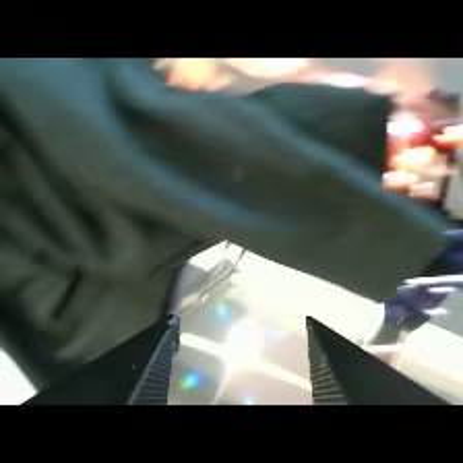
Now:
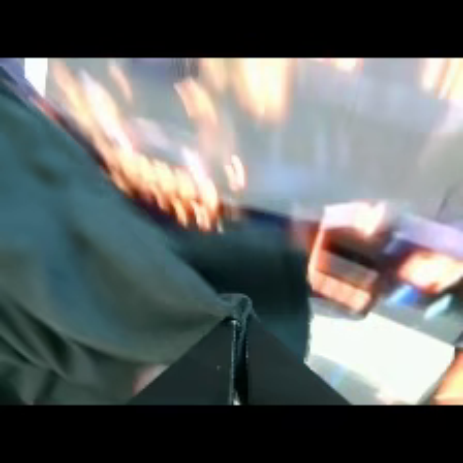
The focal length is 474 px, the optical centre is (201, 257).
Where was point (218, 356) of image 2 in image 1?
on the gripper
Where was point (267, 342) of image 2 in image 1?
on the gripper
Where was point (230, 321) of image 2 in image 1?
on the gripper
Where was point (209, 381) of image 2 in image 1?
on the gripper
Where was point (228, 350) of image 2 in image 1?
on the gripper
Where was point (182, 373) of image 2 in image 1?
on the gripper
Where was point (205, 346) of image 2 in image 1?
on the gripper
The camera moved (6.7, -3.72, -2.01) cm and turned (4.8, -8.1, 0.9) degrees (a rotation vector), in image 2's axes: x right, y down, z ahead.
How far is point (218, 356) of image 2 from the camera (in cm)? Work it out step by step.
In image 1: it moves with the camera, so can't triangulate
Depth: about 12.9 cm
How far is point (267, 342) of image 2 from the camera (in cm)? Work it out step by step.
In image 1: it moves with the camera, so can't triangulate
Depth: about 14.0 cm
